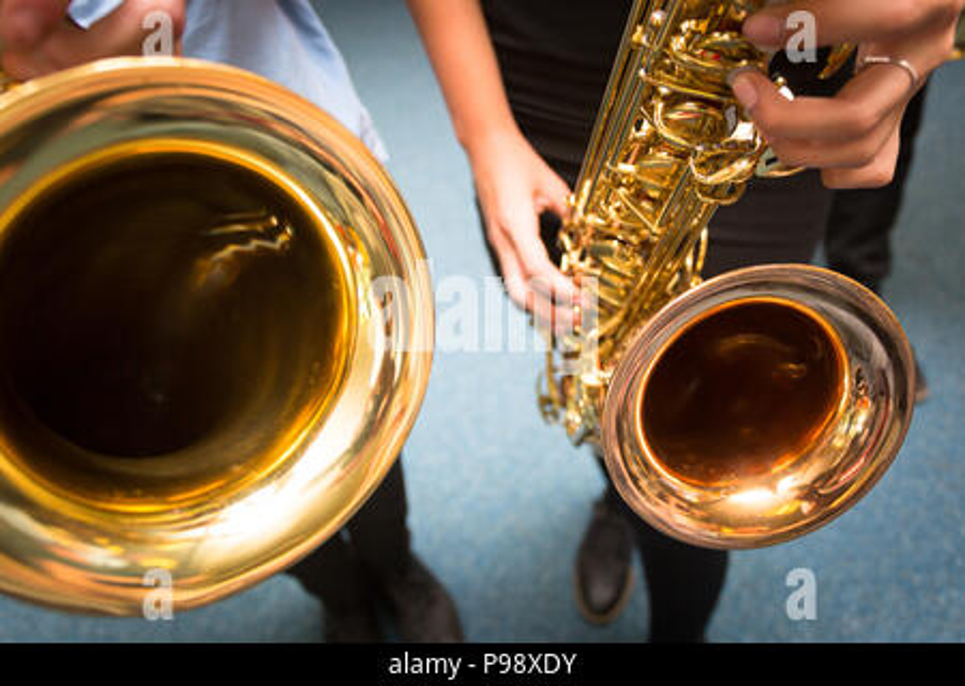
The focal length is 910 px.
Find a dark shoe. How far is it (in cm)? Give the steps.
Location: (603, 564)
Edge pixels: (599, 622), (605, 498)
Apparent span = sqrt((605 - 599)**2 + (622 - 498)**2) = 124 px
Physical span ~ 20.0 cm
Depth = focal length * physical span / apparent span = 910 * 20.0 / 124 = 146.8 cm
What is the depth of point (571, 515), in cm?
158.2
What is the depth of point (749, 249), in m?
0.991
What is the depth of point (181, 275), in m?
0.881
